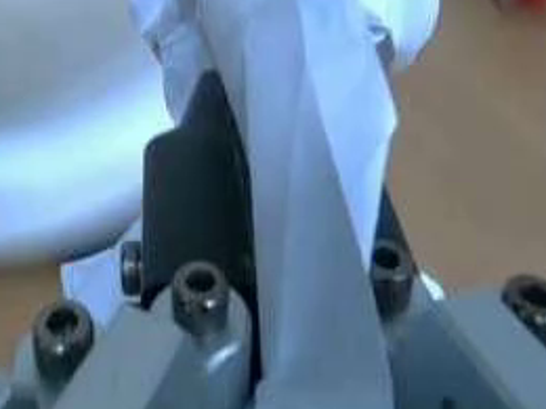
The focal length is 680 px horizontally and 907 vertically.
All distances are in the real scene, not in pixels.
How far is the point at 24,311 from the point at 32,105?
0.138 meters

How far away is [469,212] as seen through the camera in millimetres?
506

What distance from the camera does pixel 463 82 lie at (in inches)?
22.54

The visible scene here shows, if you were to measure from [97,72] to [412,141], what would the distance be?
0.279 metres

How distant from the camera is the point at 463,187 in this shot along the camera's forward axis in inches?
20.38

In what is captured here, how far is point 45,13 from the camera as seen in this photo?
0.954 feet

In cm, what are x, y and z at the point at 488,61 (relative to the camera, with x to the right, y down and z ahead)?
(17.7, -9.1, 58.9)

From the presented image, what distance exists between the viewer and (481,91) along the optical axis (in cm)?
57.1

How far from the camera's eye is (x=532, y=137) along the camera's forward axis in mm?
548

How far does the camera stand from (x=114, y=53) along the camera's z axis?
0.332 meters

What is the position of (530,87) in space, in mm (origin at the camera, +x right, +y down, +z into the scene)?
(205, -73, 577)

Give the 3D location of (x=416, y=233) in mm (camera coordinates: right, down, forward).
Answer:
(97, 14, 493)

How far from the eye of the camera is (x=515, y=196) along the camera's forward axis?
518 mm

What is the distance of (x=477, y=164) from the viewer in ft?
1.739
